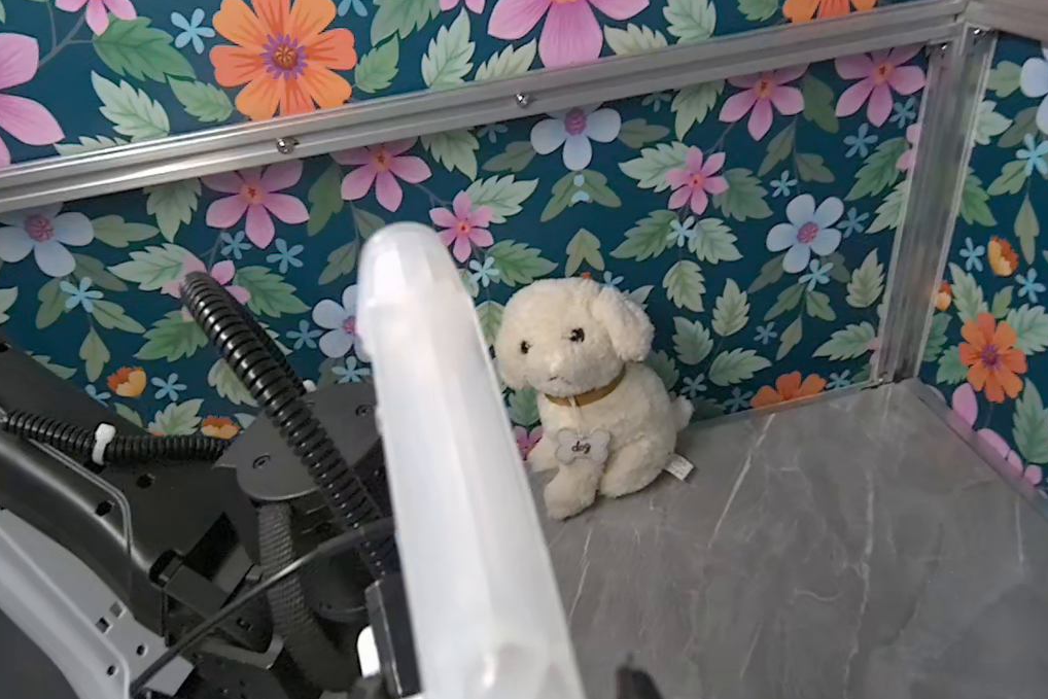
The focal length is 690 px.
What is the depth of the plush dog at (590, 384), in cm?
67.5
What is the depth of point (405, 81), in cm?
61.1
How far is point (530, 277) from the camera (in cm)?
73.4
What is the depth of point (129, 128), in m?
0.594
